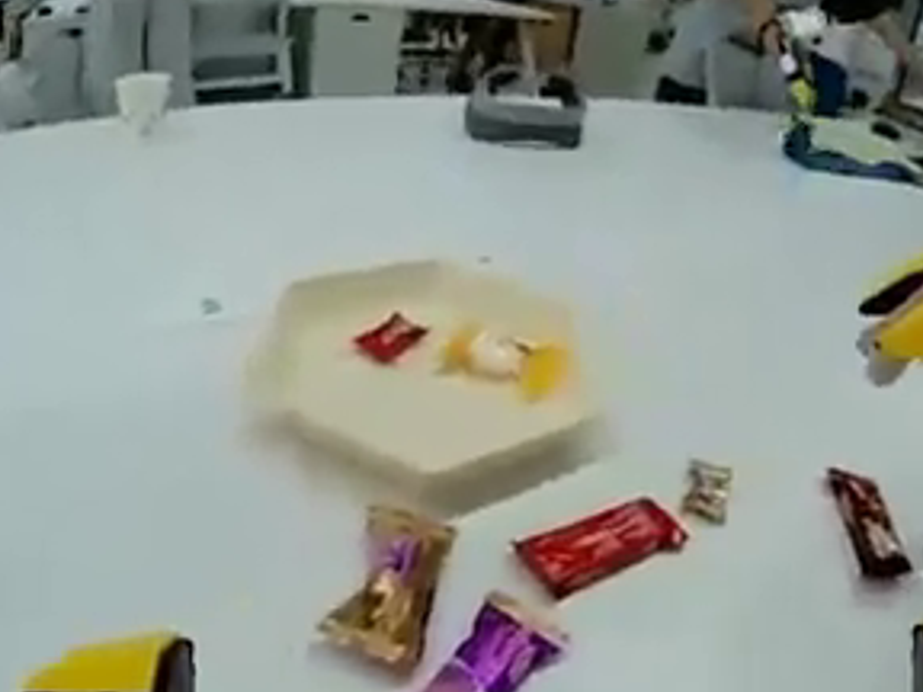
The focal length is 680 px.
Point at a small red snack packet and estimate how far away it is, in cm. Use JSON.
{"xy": [568, 559], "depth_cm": 29.6}
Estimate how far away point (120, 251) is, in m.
0.487
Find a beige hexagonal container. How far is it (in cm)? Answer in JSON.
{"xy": [418, 408], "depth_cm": 38.5}
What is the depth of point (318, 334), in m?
0.421
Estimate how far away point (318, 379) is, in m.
0.387
